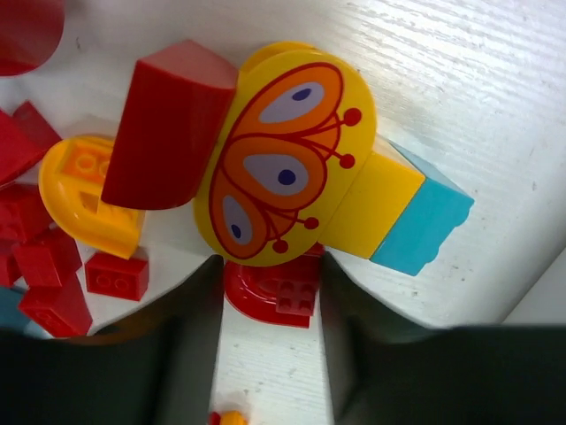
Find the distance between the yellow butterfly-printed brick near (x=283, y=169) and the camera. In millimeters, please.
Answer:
92 millimeters
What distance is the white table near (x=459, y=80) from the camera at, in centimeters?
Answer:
11.7 centimeters
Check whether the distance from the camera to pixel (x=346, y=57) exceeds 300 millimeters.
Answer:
no
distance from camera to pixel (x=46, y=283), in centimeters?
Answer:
14.6 centimeters
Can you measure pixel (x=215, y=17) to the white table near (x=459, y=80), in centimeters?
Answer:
8.4 centimeters
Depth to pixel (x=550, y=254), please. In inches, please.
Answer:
5.7 inches
